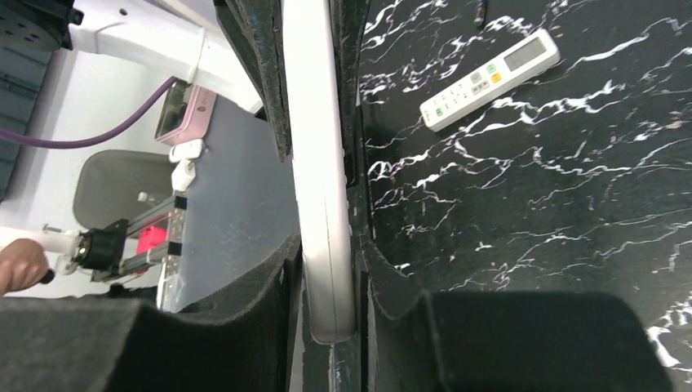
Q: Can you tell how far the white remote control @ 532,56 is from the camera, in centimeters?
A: I'd say 36.1cm.
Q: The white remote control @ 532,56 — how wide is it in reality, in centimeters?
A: Close to 4.0cm.
